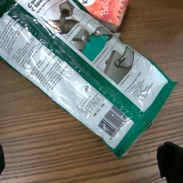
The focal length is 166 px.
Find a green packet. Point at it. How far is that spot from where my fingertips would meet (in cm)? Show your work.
Where the fingertips would meet: at (81, 150), depth ≈ 9.5 cm
Green packet: at (67, 71), depth ≈ 21.9 cm
Forward = object depth − fingertip depth = 21.9 − 9.5 = 12.4 cm
Right of the fingertips ≈ -1.9 cm
Down from the fingertips ≈ -6.1 cm
Straight-line distance = √(forward² + right² + down²) = √(12.4² + (-1.9)² + (-6.1)²) = 13.9 cm
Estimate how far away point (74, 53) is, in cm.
21.5
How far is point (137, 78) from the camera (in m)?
0.228
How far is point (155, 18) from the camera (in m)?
0.286
